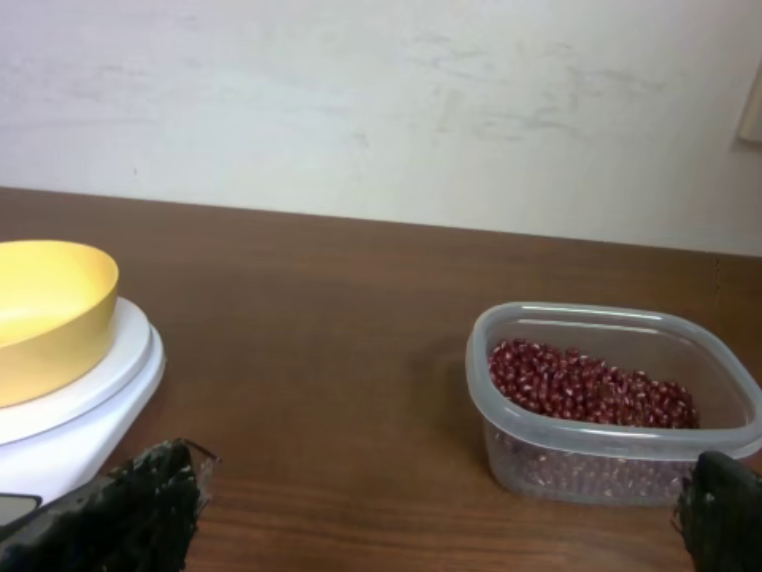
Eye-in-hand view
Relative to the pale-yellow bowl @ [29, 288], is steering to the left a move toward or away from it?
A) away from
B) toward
B
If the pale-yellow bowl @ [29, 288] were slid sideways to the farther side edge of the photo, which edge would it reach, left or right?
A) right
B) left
A
